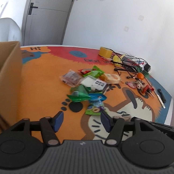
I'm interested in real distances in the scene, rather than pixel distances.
<question>What distance separates pixel x=41, y=75 from pixel x=92, y=137?</question>
<answer>22.1 cm</answer>
<question>Range to the bench at x=40, y=85?</question>
<answer>Its depth is about 24.3 cm.</answer>
<question>Work out which of pixel x=92, y=137 and pixel x=22, y=23 is closer to the camera.</question>
<answer>Pixel x=92, y=137 is closer to the camera.</answer>
<question>Say whether pixel x=156, y=116 is located less than 60 cm from the camera that shot this.</question>
<answer>Yes.</answer>
<question>From the camera's point of view, is pixel x=41, y=75 more than 20 cm away?</question>
<answer>Yes.</answer>
